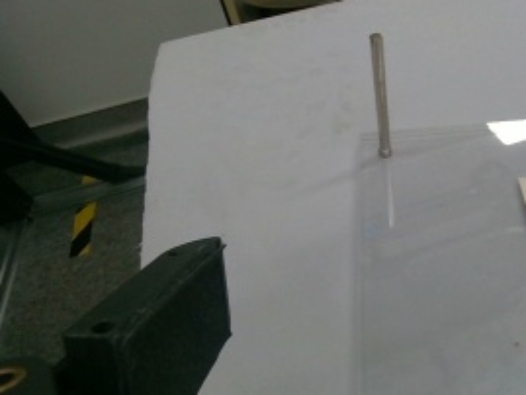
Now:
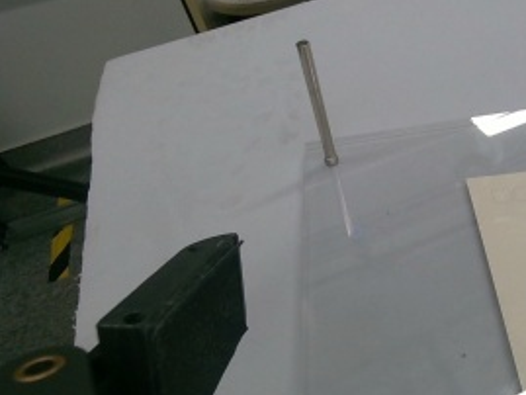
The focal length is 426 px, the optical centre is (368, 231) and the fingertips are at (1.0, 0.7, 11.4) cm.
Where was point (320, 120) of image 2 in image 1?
[381, 111]
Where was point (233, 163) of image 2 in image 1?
[287, 149]
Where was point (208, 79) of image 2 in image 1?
[260, 66]
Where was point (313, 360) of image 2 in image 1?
[370, 340]
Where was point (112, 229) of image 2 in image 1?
[169, 204]
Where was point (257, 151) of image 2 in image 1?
[311, 139]
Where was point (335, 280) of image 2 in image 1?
[389, 266]
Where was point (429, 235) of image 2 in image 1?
[481, 229]
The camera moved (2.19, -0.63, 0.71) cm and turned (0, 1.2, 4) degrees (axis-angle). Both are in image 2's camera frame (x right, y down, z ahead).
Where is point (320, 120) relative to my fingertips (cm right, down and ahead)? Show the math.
Same point in image 1: (381, 111)
Lens distortion: small
Without the rotation = (381, 111) rotated by (0, -1.2, -4) degrees = (364, 111)
Shift in x = 364 − 320 = 44 px
Pixels from centre = 364 − 368 = -4 px
Depth = (focal length × move right − pixels from centre × move ahead) ÷ shift = (426 × 2.19 − (-4) × 0.71) ÷ 44 = (932.94 − (-2.84)) ÷ 44 = 935.78 ÷ 44 = 21.3 cm
Right of the camera = (x − centre x) × depth ÷ focal length = (320 − 368) × 21.3 ÷ 426 = -2.4 cm
Down from the camera = (y − centre y) × depth ÷ focal length = (120 − 231) × 21.3 ÷ 426 = -5.6 cm
From the fingertips = (right, down, depth) − fingertips = (-2.4, -5.6, 21.3) − (1.0, 0.7, 11.4) = (-3.4, -6.3, 9.9) cm
Would closing now pinch that exact spot? no
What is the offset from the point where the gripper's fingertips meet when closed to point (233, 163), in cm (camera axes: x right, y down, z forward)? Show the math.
Same point in image 1: (287, 149)
Lens distortion: small
Without the rotation = (287, 149) rotated by (0, -1.2, -4) degrees = (272, 155)
Shift in x = 272 − 233 = 39 px
Pixels from centre = 272 − 368 = -96 px
Depth = (focal length × move right − pixels from centre × move ahead) ÷ shift = (426 × 2.19 − (-96) × 0.71) ÷ 39 = (932.94 − (-68.16)) ÷ 39 = 1001.1 ÷ 39 = 25.7 cm
Right of the camera = (x − centre x) × depth ÷ focal length = (233 − 368) × 25.7 ÷ 426 = -8.1 cm
Down from the camera = (y − centre y) × depth ÷ focal length = (163 − 231) × 25.7 ÷ 426 = -4.1 cm
From the fingertips = (right, down, depth) − fingertips = (-8.1, -4.1, 25.7) − (1.0, 0.7, 11.4) = (-9.1, -4.8, 14.3) cm
Would closing now pinch that exact spot? no
